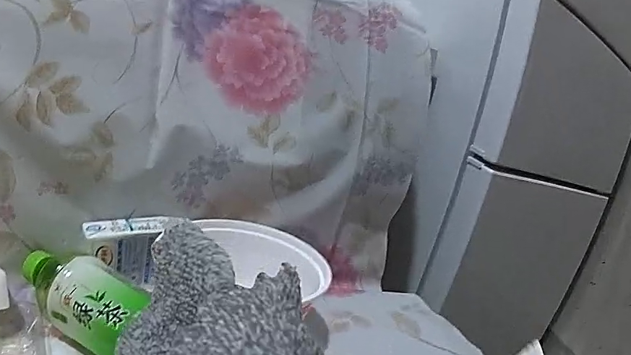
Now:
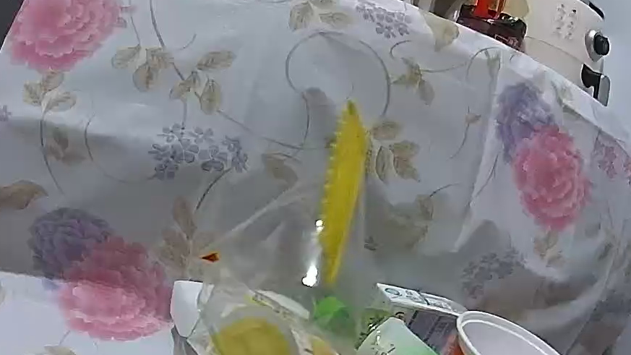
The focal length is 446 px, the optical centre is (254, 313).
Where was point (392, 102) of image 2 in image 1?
[43, 44]
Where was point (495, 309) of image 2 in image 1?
[225, 212]
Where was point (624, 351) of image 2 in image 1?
[430, 219]
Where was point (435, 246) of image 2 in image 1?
[126, 170]
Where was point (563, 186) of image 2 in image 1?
[275, 65]
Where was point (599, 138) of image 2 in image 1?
[318, 5]
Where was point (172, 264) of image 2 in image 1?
out of view
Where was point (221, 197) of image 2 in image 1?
out of view
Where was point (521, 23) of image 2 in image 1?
out of view
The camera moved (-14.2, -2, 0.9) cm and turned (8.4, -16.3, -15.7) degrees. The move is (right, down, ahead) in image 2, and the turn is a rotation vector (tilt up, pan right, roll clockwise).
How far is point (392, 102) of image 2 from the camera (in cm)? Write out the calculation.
Same point in image 1: (43, 44)
Lens distortion: too large to triangulate
Estimated depth ≈ 33.9 cm
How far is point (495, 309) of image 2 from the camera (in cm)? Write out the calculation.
Same point in image 1: (225, 212)
Lens distortion: too large to triangulate
Estimated depth ≈ 42.7 cm
